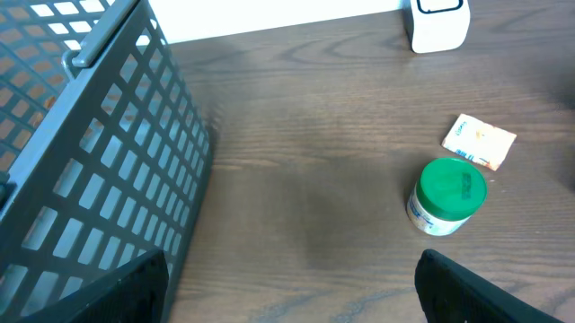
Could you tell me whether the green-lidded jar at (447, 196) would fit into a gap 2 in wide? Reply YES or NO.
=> NO
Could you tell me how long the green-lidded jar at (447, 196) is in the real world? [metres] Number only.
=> 0.095
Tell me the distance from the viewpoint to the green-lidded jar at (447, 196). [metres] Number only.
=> 0.304
